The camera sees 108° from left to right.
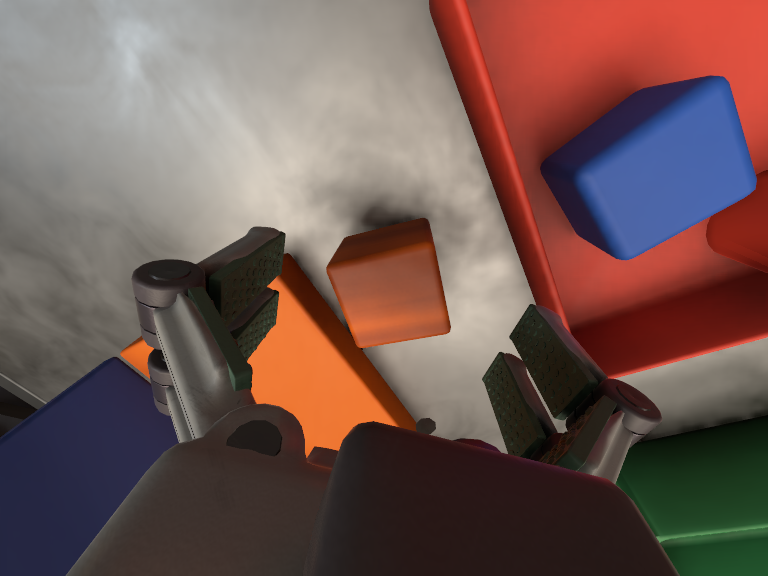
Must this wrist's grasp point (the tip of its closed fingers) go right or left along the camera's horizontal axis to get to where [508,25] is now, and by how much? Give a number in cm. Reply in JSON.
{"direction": "right", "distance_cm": 5.1}

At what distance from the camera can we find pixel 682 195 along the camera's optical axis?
11.6cm

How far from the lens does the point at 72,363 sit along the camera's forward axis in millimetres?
272

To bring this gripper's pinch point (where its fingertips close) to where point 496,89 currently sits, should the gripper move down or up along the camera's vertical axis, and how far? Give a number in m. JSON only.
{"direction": "up", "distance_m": 0.112}

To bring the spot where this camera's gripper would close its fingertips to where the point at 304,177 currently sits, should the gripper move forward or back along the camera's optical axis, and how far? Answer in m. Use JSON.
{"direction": "forward", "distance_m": 0.036}

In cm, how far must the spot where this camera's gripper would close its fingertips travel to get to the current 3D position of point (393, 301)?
1.6

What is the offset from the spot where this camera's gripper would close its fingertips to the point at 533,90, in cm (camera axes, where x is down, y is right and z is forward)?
(-11.0, 6.9, 0.3)

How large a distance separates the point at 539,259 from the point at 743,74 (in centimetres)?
12.6

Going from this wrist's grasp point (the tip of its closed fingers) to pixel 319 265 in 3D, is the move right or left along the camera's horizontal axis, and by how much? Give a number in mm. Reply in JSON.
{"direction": "left", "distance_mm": 52}

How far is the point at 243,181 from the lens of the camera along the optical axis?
0.574 feet

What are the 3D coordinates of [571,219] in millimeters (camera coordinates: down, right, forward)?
(-38, 104, 156)

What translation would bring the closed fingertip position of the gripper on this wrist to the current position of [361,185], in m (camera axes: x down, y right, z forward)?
(-0.075, -0.019, 0.035)

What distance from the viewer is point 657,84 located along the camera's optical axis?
134 mm

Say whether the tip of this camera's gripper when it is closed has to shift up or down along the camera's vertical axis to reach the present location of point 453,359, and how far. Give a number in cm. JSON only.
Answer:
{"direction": "down", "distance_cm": 4.7}

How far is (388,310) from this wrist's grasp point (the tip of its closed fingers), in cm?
1.8

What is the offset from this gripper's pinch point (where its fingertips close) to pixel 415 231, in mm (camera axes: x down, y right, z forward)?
(-43, 12, 18)

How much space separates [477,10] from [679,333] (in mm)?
204

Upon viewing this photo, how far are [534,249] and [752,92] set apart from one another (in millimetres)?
128

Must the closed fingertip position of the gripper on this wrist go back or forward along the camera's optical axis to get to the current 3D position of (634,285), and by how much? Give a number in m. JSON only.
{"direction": "forward", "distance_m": 0.049}

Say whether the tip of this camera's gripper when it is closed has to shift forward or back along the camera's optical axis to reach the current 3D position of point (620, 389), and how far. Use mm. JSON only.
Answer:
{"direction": "back", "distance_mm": 50}
